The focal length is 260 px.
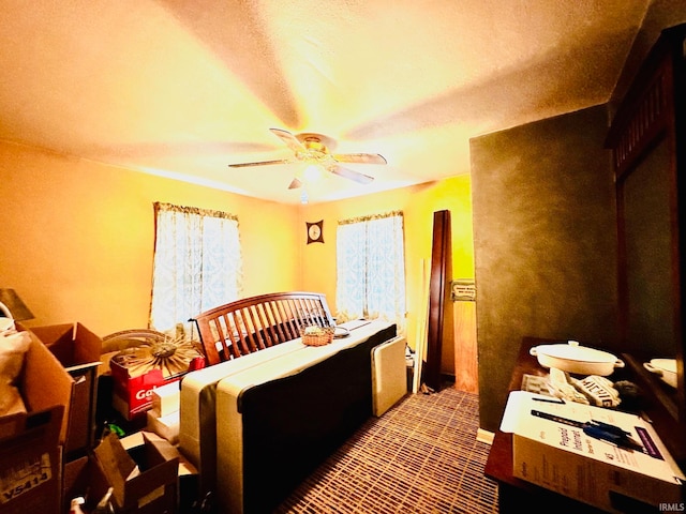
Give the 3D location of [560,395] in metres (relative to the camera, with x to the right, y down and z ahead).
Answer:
(0.77, 0.49, 0.93)

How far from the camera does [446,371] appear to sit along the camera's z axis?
3367mm

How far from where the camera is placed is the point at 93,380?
6.05 feet

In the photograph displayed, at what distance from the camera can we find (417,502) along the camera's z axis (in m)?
1.55

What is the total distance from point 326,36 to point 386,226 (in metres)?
2.78

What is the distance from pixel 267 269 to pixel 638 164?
4.07m

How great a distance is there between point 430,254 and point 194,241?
3037 millimetres

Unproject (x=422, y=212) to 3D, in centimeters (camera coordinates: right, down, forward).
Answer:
(109, -61, 356)

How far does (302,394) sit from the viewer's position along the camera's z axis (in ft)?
5.47

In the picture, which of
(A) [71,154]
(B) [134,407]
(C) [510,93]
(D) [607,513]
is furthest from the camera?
(A) [71,154]

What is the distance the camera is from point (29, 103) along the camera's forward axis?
167cm

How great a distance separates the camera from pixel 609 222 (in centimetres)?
165

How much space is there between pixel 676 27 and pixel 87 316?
405 cm

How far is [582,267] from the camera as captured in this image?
173 cm

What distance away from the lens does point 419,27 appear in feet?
3.77

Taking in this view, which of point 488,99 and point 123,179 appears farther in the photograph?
point 123,179

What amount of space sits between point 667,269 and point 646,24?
1074 mm

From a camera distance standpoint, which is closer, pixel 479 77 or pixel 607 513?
pixel 607 513

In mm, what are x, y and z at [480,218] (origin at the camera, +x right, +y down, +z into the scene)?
(1105, -305, 2098)

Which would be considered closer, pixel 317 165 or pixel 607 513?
pixel 607 513

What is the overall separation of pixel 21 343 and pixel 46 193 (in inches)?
60.6

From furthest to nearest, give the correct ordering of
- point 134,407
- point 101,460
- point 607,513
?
point 134,407 > point 101,460 > point 607,513

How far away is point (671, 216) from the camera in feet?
2.35
